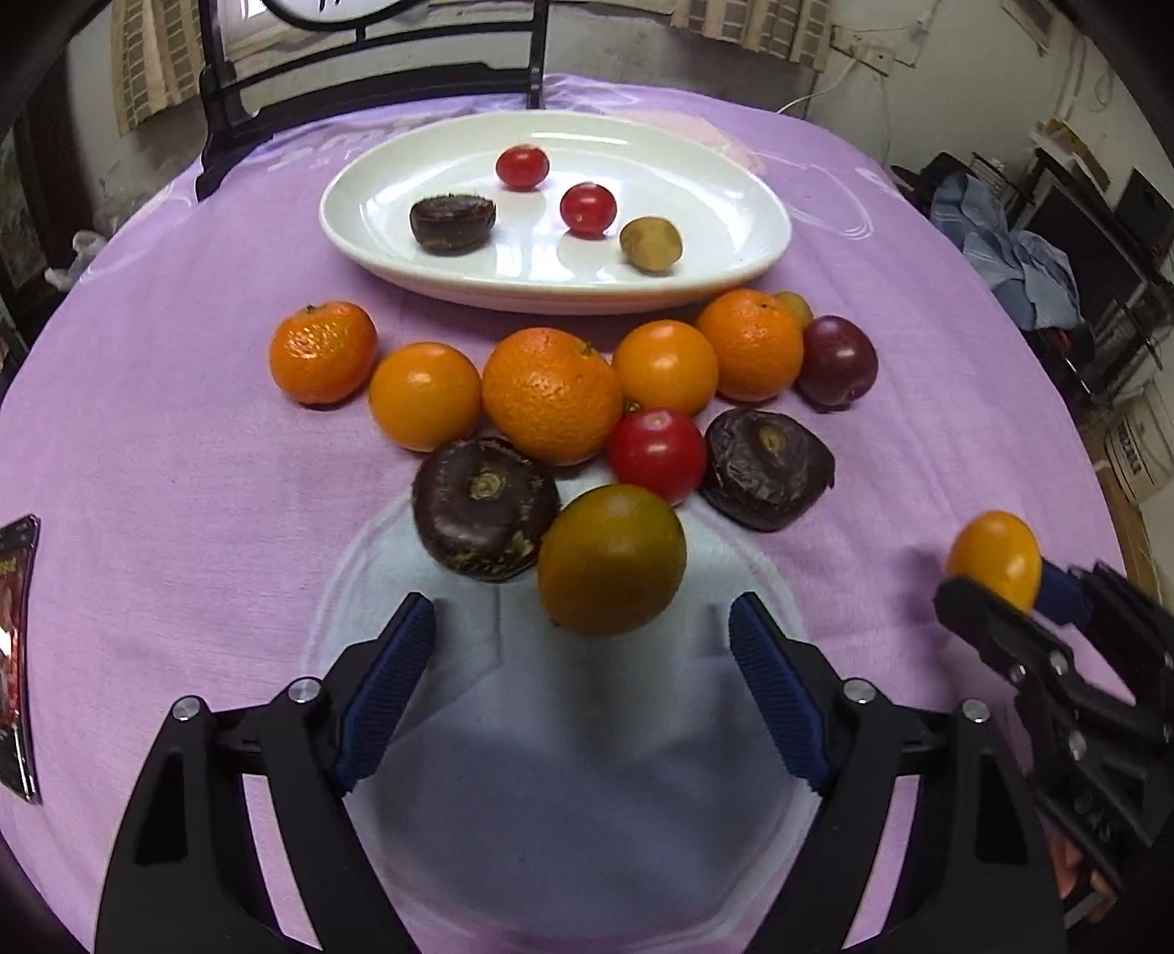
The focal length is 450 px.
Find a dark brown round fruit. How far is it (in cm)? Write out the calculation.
Pixel: (483, 501)
Endpoints: (451, 570), (510, 445)
Apparent size = sqrt((510 - 451)**2 + (570 - 445)**2) = 138 px
Real size ~ 4.0 cm
Depth = focal length * real size / apparent size = 450 * 4.0 / 138 = 13.0 cm
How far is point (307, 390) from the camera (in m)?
0.137
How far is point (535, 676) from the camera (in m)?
0.117
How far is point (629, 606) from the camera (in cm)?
10.4
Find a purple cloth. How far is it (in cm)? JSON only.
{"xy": [202, 508], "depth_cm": 12.6}
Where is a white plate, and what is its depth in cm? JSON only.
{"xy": [735, 227], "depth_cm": 22.1}
